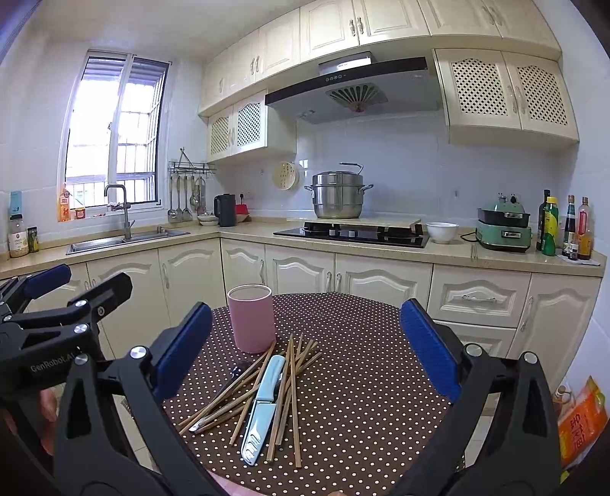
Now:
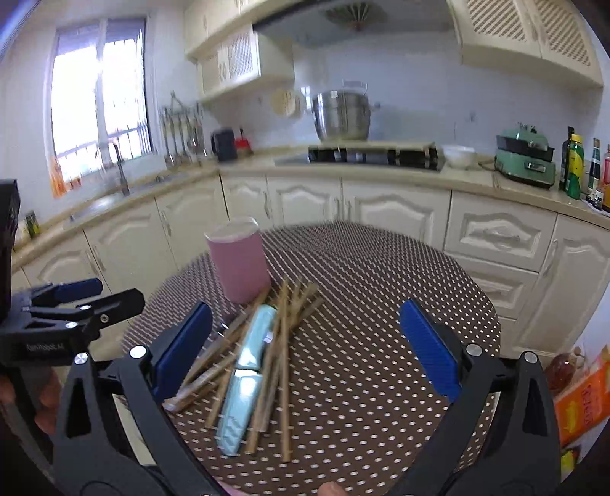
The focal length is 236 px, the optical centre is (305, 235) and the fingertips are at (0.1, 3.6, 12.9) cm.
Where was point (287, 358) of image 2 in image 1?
[295, 394]
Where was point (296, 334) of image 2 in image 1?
[300, 378]
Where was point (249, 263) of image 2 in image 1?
[261, 320]
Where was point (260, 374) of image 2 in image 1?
[275, 404]
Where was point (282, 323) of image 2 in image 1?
[291, 367]
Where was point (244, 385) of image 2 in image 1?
[262, 412]
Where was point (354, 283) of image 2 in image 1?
[348, 343]
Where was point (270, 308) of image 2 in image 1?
[281, 356]
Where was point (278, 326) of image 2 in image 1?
[287, 369]
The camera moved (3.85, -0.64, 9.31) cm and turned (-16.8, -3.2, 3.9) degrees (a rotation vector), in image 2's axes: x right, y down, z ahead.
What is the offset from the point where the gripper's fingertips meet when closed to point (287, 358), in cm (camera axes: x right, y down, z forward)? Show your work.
In image 1: (295, 394)
Lens distortion: too large to triangulate
Depth by eye ≈ 25.9 cm
Right of the camera ≈ -2.3 cm
Down from the camera ≈ 14.9 cm
Offset = (right, down, depth) − fingertips = (-2.3, 14.9, 25.9) − (0.1, 3.6, 12.9) = (-2.4, 11.3, 13.0) cm
Between the fingers? no
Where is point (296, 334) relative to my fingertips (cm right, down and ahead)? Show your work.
In image 1: (300, 378)
Lens distortion: too large to triangulate
Depth by eye ≈ 29.7 cm
Right of the camera ≈ -1.3 cm
Down from the camera ≈ 13.2 cm
Offset = (right, down, depth) − fingertips = (-1.3, 13.2, 29.7) − (0.1, 3.6, 12.9) = (-1.4, 9.6, 16.8) cm
Between the fingers? no
